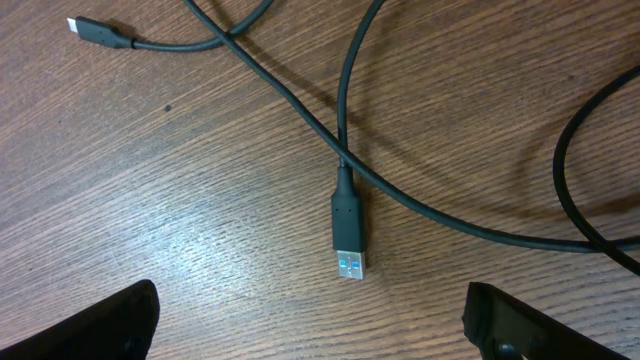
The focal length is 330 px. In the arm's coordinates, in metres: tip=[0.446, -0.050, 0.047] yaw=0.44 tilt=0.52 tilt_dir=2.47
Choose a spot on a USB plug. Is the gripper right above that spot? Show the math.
USB plug: pixel (347, 215)
Where the gripper would land: (344, 262)
Error right in the picture ≈ 0.002 m
Error up in the picture ≈ 0.020 m
Picture right, in the arm's axes = (cos(yaw), sin(yaw)) = (cos(0.44), sin(0.44)) = (0.905, 0.426)
Picture up, in the arm's axes = (-sin(yaw), cos(yaw)) = (-0.426, 0.905)
Move = error right × picture right + error up × picture up = 0.002 × (0.905, 0.426) + 0.020 × (-0.426, 0.905) = (-0.007, 0.019) m
Goal = tip + move = (0.446, -0.050) + (-0.007, 0.019) = (0.439, -0.031) m
Length of the move = √((-0.007)² + 0.019²) = 0.02025 m
Lined up (within 0.02 m)? 0.02025 ≥ 0.02, so no
